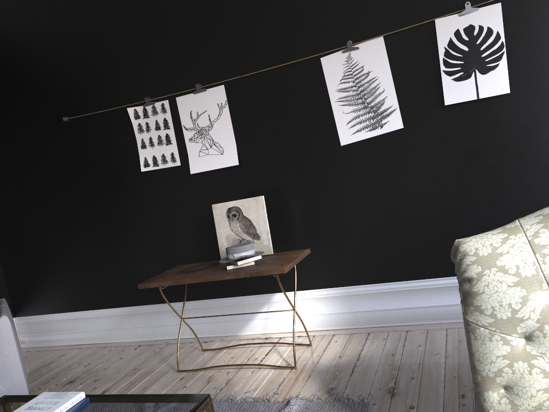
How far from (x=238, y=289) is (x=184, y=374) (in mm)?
854

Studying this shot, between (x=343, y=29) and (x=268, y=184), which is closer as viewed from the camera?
(x=343, y=29)

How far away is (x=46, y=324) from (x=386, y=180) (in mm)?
3727

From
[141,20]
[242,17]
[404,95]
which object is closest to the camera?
[404,95]

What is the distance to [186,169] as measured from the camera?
404 cm

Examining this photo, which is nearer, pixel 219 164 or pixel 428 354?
pixel 428 354

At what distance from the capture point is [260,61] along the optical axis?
12.0 ft

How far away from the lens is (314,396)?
9.02 feet

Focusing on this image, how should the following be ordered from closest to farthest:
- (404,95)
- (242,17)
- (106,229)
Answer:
(404,95) < (242,17) < (106,229)

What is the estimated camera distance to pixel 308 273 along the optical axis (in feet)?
12.5

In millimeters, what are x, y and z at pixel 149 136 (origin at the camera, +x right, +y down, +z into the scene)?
(-1082, -683, 4110)

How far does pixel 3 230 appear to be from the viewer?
4912 mm

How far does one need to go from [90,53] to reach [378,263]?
3055 mm

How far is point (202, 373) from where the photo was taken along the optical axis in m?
3.41

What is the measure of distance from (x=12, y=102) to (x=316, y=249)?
3.28m

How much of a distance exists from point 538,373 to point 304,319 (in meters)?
2.42

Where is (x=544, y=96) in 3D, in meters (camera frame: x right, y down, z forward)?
(1.73, -0.76, 3.03)

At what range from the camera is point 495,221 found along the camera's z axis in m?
3.26

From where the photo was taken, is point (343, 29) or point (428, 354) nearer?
point (428, 354)

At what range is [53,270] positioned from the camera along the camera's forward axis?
476 centimetres

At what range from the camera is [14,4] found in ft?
14.4

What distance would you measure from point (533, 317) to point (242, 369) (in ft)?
7.32

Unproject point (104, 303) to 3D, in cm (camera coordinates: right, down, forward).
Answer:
(-165, 85, 459)
